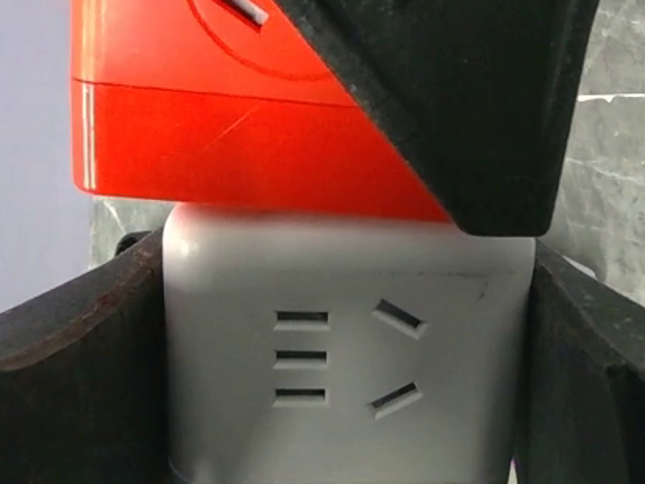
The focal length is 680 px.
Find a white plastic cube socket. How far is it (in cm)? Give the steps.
Position in the image: (345, 322)
Opposite edges: (167, 361), (519, 361)
Span in the image = 519 − 167 = 352 px
Actual span ≈ 5.5 cm
Depth = focal length × actual span / span in the image = 680 × 5.5 / 352 = 10.6 cm
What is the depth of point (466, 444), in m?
0.11
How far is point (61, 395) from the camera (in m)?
0.08
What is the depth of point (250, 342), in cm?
10.1
